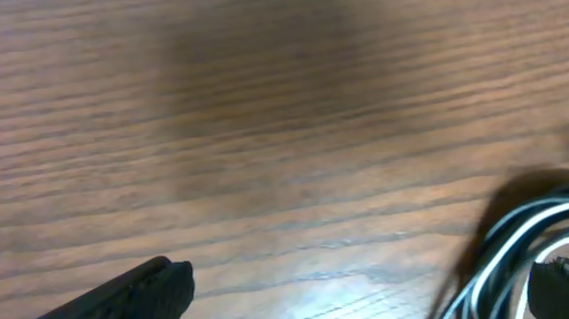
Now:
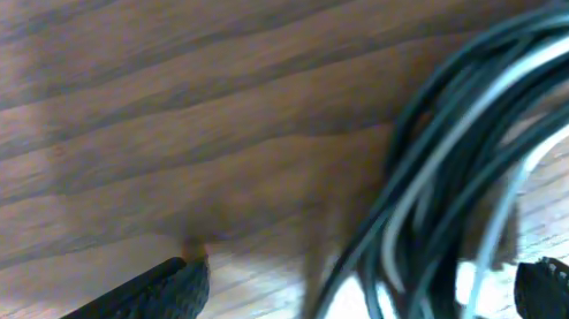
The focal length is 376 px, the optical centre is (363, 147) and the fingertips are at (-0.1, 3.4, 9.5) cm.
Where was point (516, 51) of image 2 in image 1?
[536, 210]
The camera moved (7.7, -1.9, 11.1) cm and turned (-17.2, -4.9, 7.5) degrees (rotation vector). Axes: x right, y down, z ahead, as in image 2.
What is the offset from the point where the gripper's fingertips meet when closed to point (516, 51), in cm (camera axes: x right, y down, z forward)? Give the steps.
Same point in image 1: (536, 210)
Lens distortion: small
Without the rotation = (536, 210) rotated by (17.2, 4.9, -7.5) degrees = (577, 70)
Parallax in x = 577 − 516 = 61 px
Pixels from centre = 577 − 363 = 214 px
Depth = (focal length × move right − pixels from centre × move ahead) ÷ parallax = (376 × 7.7 − 214 × 11.1) ÷ 61 = (2895.2 − 2375.4) ÷ 61 = 519.8 ÷ 61 = 8.5 cm
Right of the camera = (x − centre x) × depth ÷ focal length = (516 − 363) × 8.5 ÷ 376 = 3.5 cm
Down from the camera = (y − centre y) × depth ÷ focal length = (51 − 147) × 8.5 ÷ 376 = -2.2 cm
Offset = (right, down, depth) − fingertips = (3.5, -2.2, 8.5) − (-0.1, 3.4, 9.5) = (3.6, -5.6, -1.0) cm
Would closing now pinch that exact spot? no
